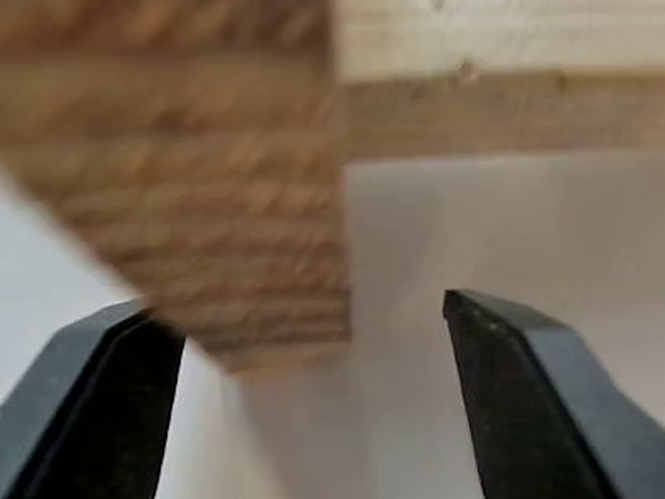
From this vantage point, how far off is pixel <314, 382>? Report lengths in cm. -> 10.0 cm.
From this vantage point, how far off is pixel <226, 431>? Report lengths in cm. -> 9.6 cm.
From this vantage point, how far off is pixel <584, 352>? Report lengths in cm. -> 6.7 cm.
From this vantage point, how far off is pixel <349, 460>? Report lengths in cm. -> 9.3 cm.
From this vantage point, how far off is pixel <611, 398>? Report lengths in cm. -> 6.0 cm.
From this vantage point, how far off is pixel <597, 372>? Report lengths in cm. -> 6.4 cm.
